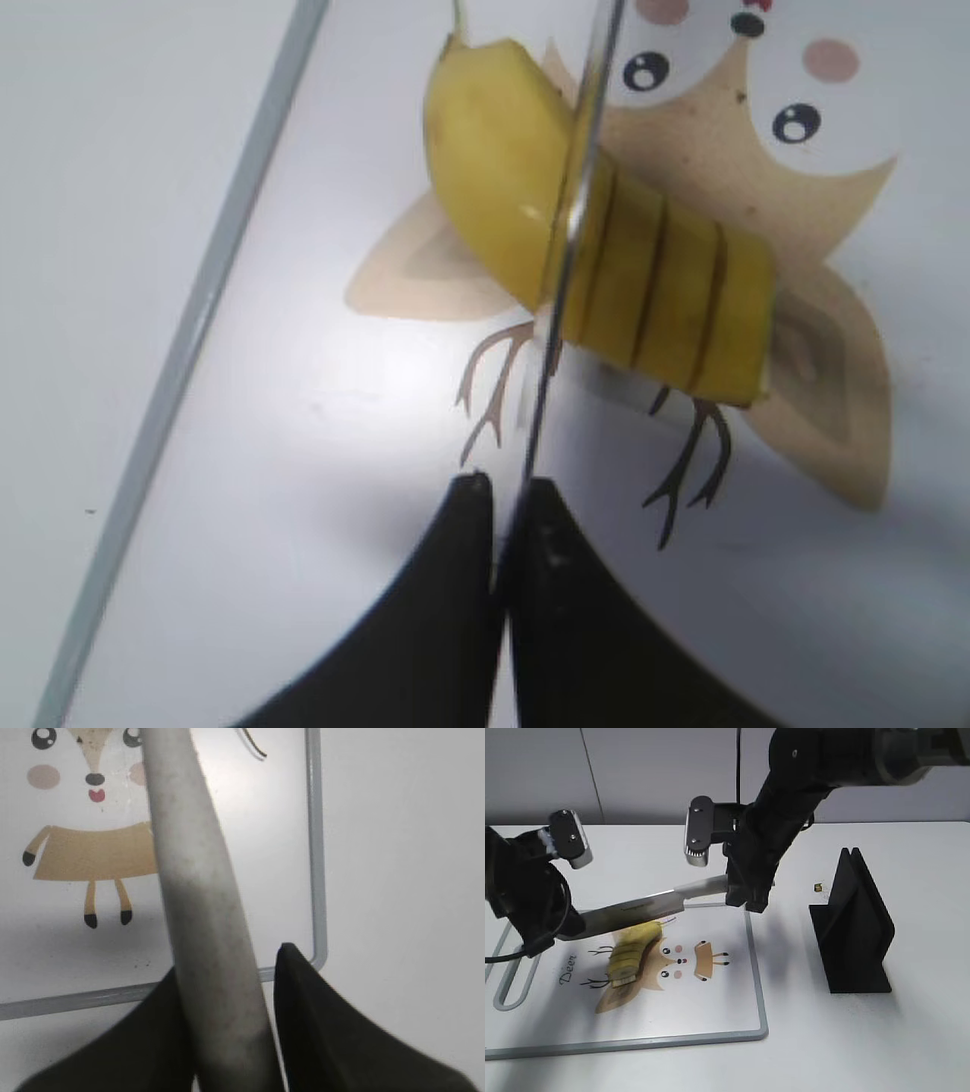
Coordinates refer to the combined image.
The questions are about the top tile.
measured depth of the banana at (506, 160) - 14 centimetres.
distance camera to the spot at pixel (670, 415) - 17 centimetres.
camera range to the spot at pixel (364, 248) - 18 centimetres.
distance the banana at (506, 160) to the spot at pixel (173, 623) - 14 centimetres.
depth at the spot at pixel (334, 196) - 18 centimetres.
distant one of the spot at pixel (535, 111), the spot at pixel (7, 203) - The spot at pixel (7, 203).
measured depth of the spot at pixel (823, 670) - 17 centimetres.
range to the spot at pixel (173, 623) - 19 centimetres.
